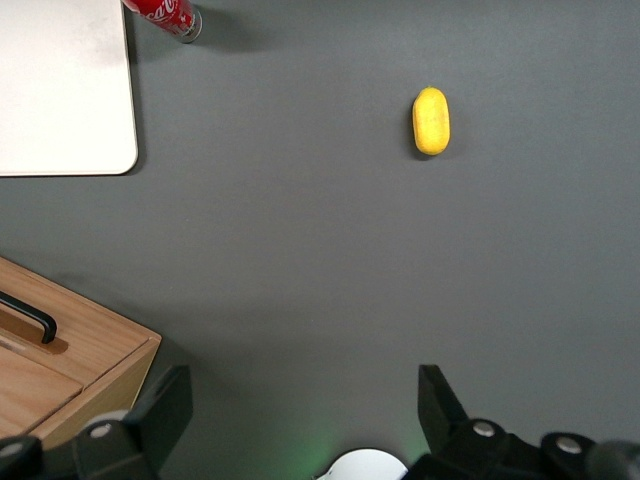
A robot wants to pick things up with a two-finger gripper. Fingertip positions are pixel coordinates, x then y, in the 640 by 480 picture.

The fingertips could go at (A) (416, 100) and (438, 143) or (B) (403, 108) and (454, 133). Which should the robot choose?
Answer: B

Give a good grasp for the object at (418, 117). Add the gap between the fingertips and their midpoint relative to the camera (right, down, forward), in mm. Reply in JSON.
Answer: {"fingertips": [[403, 125], [452, 118]], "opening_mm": 66, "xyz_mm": [141, -162, 525]}

